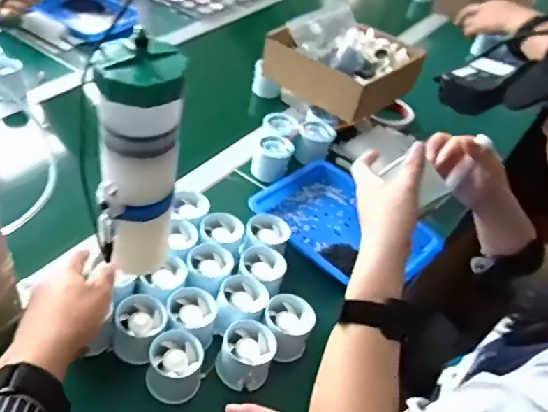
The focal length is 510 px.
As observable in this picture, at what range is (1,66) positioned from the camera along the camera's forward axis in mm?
815

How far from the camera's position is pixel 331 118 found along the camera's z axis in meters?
0.843

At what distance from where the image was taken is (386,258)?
0.476 m

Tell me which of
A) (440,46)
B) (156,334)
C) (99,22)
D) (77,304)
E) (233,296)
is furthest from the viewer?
(440,46)

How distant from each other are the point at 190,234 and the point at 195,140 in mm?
673

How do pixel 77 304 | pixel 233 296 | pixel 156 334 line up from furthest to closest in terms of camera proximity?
pixel 233 296, pixel 156 334, pixel 77 304

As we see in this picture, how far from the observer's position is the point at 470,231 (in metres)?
0.731

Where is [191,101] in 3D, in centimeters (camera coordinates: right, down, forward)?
(-20.6, -25.8, 124.3)

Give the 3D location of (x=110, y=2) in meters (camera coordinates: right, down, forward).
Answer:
(-0.395, -0.492, 1.186)

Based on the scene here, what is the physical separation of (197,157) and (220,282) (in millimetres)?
732

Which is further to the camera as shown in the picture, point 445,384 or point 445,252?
point 445,252

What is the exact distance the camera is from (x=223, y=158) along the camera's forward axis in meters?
0.796

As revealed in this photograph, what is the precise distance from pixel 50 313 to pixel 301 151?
0.521 meters

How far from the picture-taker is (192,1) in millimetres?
1244

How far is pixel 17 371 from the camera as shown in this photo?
12.57 inches

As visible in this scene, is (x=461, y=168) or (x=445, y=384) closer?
(x=445, y=384)

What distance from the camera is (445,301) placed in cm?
78.7

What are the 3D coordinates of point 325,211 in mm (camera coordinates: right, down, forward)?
(71, 8, 755)

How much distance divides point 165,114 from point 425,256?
51.3 centimetres

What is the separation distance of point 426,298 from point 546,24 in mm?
613

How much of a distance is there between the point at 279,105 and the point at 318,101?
0.153 metres

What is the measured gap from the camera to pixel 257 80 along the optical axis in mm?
976
